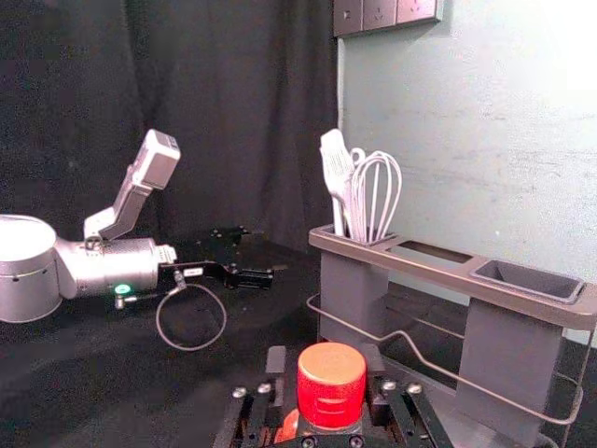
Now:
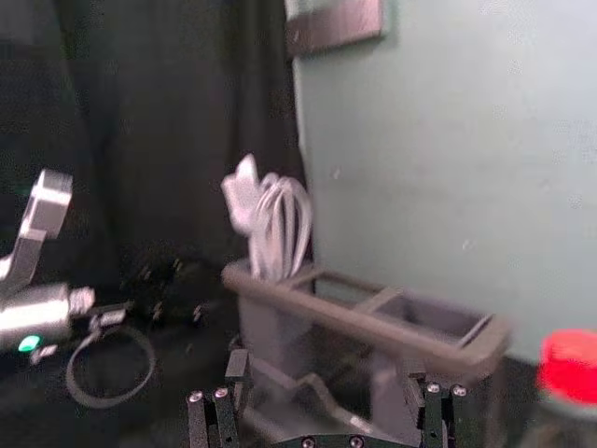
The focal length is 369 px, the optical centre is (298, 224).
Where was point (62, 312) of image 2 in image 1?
[152, 262]
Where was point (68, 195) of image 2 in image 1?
[178, 152]
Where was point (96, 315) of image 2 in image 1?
[179, 269]
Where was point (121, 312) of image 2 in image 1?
[200, 268]
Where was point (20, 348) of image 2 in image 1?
[117, 290]
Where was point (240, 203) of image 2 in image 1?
[331, 171]
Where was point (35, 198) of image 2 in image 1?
[149, 151]
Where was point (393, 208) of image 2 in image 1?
[428, 192]
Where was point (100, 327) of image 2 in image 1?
[184, 280]
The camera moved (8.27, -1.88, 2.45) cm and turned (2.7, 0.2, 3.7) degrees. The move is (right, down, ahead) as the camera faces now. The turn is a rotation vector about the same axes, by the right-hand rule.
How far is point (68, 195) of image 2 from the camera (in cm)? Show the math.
Match in image 1: (178, 152)
Lens distortion: small
With the camera's turn undone = (178, 152) rotated by (-2.7, -0.2, -3.7) degrees = (174, 178)
Parallax in x = 174 - 68 = 106 px
Pixels from centre = 174 - 298 = -124 px
Depth = (focal length * move right - pixels from centre * move ahead) / parallax = (369 * 8.27 - (-124) * 2.45) / 106 = (3051.63 - (-303.8)) / 106 = 3355.43 / 106 = 31.7 cm
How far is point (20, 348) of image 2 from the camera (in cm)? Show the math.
Match in image 1: (117, 290)
Lens distortion: small
With the camera's turn undone = (117, 290) rotated by (-2.7, -0.2, -3.7) degrees = (119, 320)
Parallax in x = 119 - 20 = 99 px
Pixels from centre = 119 - 298 = -179 px
Depth = (focal length * move right - pixels from centre * move ahead) / parallax = (369 * 8.27 - (-179) * 2.45) / 99 = (3051.63 - (-438.55)) / 99 = 3490.18 / 99 = 35.3 cm
